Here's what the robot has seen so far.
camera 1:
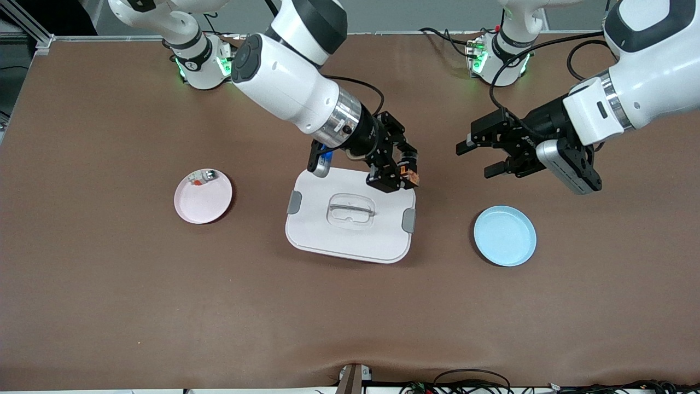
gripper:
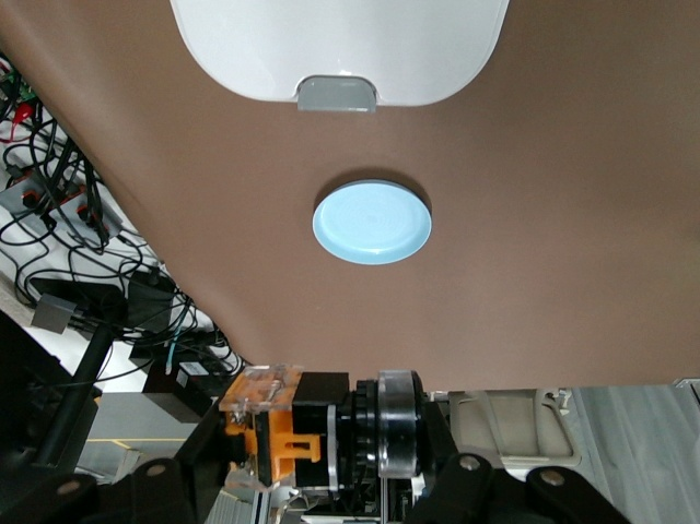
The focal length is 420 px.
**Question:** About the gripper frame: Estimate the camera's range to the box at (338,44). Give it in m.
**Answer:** 0.319

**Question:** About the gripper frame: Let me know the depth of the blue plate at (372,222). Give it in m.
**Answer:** 0.683

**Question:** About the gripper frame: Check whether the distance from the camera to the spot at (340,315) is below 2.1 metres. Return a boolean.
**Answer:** True

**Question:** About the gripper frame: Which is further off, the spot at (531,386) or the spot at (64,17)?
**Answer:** spot at (531,386)

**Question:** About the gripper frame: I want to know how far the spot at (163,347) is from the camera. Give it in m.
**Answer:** 1.011

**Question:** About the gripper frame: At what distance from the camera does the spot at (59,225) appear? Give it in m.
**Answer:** 0.683

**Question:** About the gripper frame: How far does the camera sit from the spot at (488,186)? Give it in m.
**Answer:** 0.616

